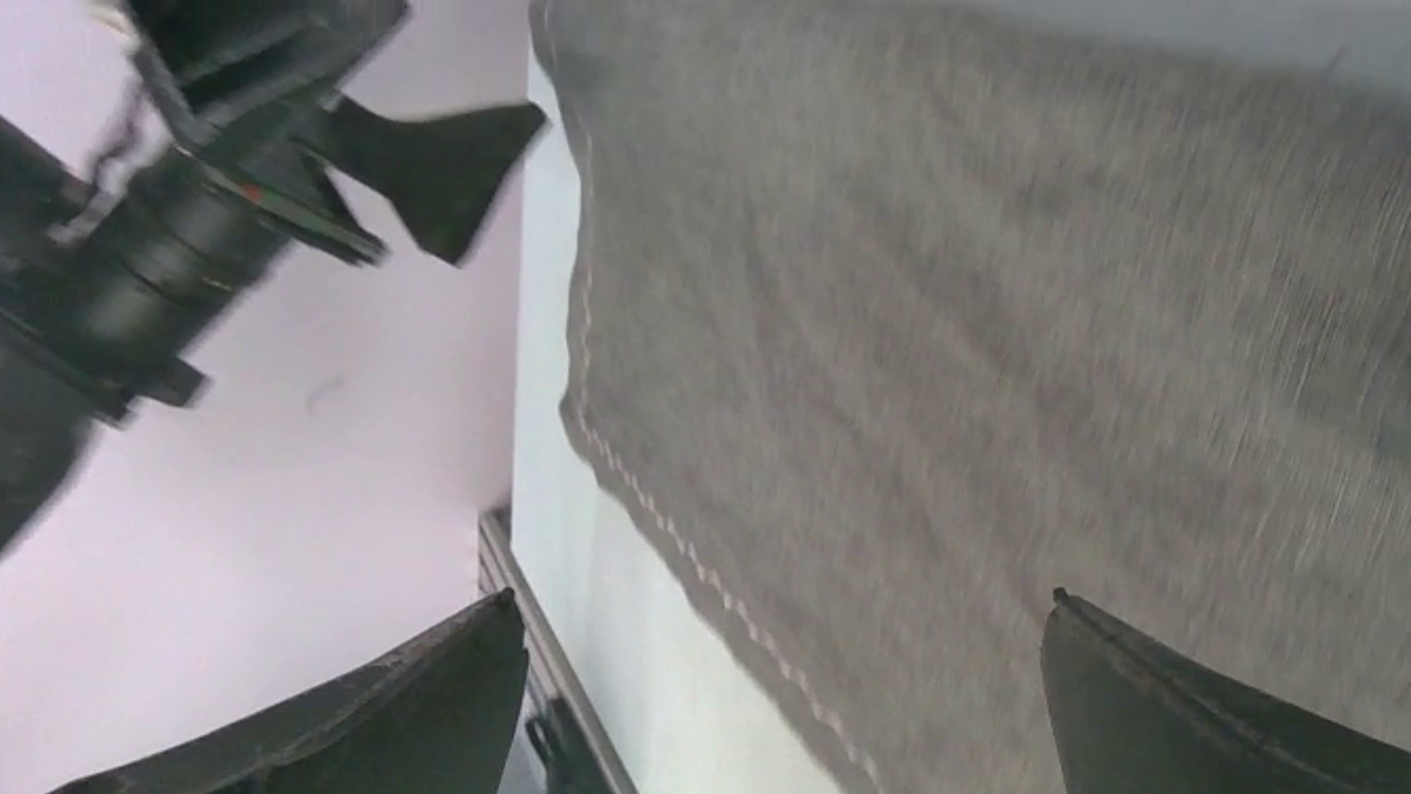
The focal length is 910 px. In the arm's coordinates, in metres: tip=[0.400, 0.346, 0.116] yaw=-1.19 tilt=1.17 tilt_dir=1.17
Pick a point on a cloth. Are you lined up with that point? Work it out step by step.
Cloth: at (1146, 327)
Where the gripper would land if lowered straight down: (1165, 542)
Offset right in the image ~ -0.008 m
Offset up in the image ~ 0.047 m
Image right, in the arm's axes = (cos(yaw), sin(yaw)) = (cos(-1.19), sin(-1.19)) = (0.372, -0.928)
Image up, in the arm's axes = (-sin(yaw), cos(yaw)) = (0.928, 0.372)
Move = offset right * image right + offset up * image up = -0.008 * (0.372, -0.928) + 0.047 * (0.928, 0.372) = (0.041, 0.025) m
New position = tip + move = (0.400, 0.346) + (0.041, 0.025) = (0.441, 0.371) m
Length of the move = sqrt(0.041**2 + 0.025**2) = 0.048 m
Lined up (within 0.02 m)? 0.048 >= 0.02, so no
